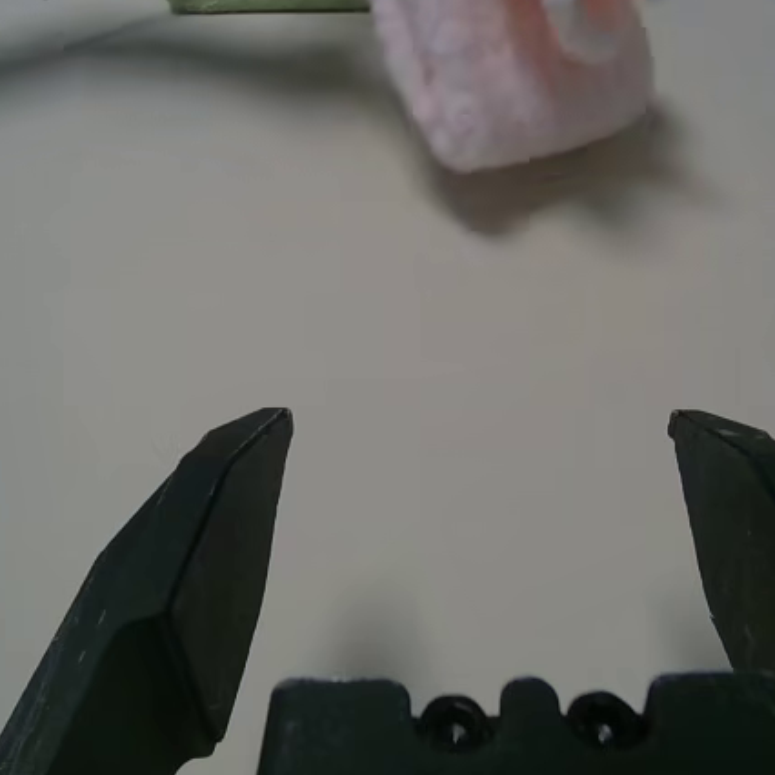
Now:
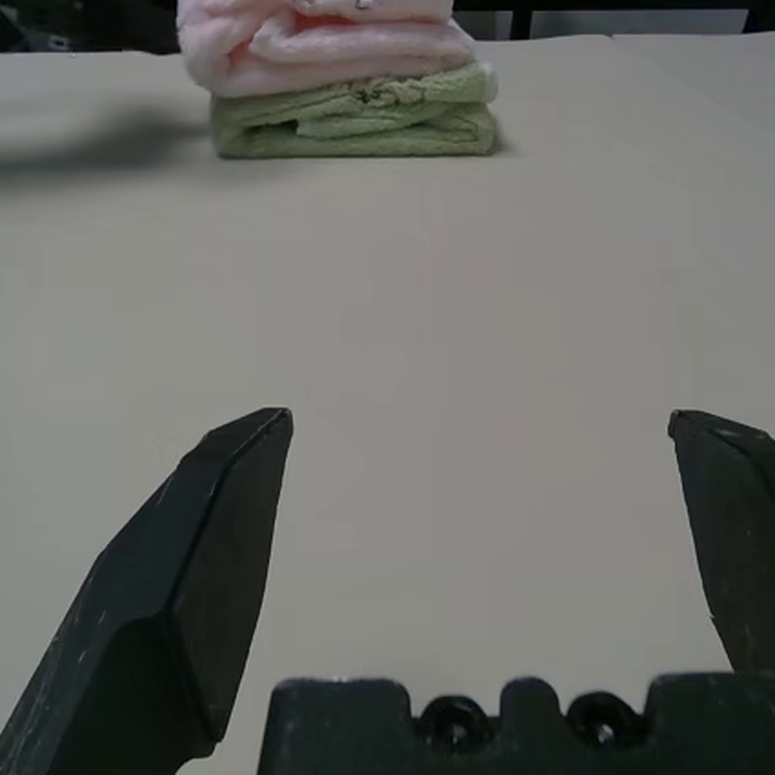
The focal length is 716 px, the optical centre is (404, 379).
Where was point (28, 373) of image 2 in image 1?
out of view
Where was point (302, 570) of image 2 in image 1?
[282, 375]
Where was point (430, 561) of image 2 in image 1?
[402, 363]
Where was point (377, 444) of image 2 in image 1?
[347, 267]
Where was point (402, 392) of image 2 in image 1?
[370, 221]
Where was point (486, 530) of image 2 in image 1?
[455, 336]
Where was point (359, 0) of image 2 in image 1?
out of view
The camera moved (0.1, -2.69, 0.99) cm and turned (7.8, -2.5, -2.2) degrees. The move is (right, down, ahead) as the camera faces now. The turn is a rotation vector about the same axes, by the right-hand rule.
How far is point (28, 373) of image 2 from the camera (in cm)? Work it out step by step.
Same point in image 1: out of view, so can't triangulate
Depth by eye ≈ 26.0 cm
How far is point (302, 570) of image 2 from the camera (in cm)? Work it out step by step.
Same point in image 1: (282, 375)
Lens distortion: small
Corrected for the turn = (282, 375) rotated by (-7.8, 2.5, 2.2) degrees = (311, 469)
Shift in y = 469 - 570 = -101 px
Pixels from centre = 469 - 379 = 90 px
Depth = (focal length · move down - pixels from centre · move ahead) / shift = (716 · (-2.69) - 90 · 0.99) / (-101) = (-1926.04 - 89.1) / (-101) = -2015.14 / (-101) = 20.0 cm
